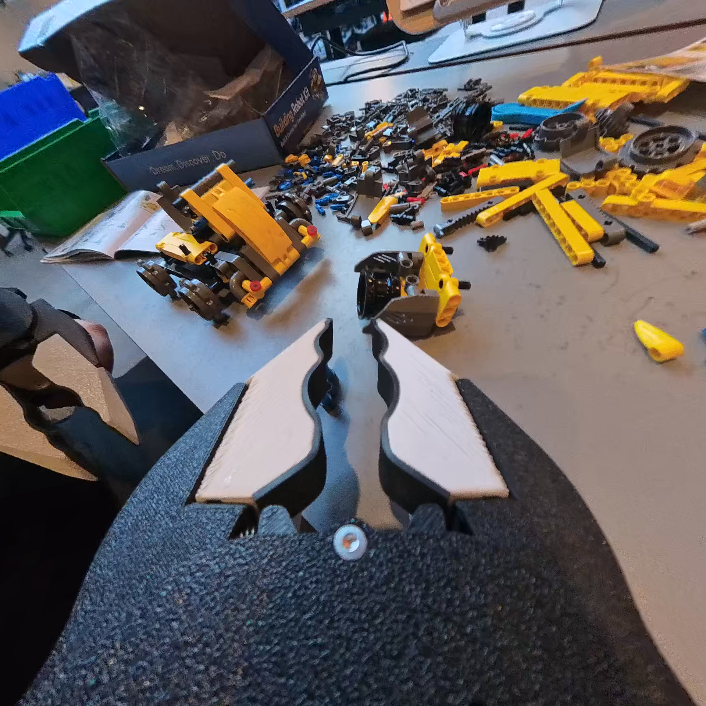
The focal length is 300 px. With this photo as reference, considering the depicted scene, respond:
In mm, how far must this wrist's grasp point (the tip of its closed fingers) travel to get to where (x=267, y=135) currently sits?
373

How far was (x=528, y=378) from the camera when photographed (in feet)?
0.469

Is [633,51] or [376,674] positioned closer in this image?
[376,674]

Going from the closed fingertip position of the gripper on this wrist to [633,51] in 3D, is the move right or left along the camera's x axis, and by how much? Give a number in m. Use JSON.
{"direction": "right", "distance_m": 0.294}

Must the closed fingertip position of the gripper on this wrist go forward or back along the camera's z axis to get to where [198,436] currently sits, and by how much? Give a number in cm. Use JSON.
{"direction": "back", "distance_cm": 7.7}

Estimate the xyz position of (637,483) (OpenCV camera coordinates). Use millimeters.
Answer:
(104, 48, 109)

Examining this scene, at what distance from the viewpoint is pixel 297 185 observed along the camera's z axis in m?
0.346

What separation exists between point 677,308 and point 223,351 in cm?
26.3

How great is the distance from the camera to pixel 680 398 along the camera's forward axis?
0.120 meters

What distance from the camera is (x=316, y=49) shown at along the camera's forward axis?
4204 millimetres

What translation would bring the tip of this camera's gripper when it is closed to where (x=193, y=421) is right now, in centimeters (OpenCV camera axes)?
(-17.6, 9.0, 17.5)

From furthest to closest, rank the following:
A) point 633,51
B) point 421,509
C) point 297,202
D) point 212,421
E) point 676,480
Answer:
point 633,51, point 297,202, point 676,480, point 212,421, point 421,509

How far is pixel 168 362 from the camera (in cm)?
22.9

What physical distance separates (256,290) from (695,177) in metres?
0.278

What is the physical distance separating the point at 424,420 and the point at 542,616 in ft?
0.143

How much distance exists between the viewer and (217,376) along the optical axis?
206 millimetres

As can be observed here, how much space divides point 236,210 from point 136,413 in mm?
264

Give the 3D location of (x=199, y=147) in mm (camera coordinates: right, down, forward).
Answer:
(-217, -291, 420)

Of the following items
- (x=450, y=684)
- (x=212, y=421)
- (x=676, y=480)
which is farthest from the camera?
(x=676, y=480)

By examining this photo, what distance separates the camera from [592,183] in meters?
0.199

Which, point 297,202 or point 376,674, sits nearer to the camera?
point 376,674

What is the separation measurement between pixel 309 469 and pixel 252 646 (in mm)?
32

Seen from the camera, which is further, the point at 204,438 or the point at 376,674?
the point at 204,438

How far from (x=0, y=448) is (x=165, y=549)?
236 mm

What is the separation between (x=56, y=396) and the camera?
0.810 ft

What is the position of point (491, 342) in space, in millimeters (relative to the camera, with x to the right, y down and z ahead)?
(75, -6, 160)

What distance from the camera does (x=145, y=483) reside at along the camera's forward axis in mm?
65
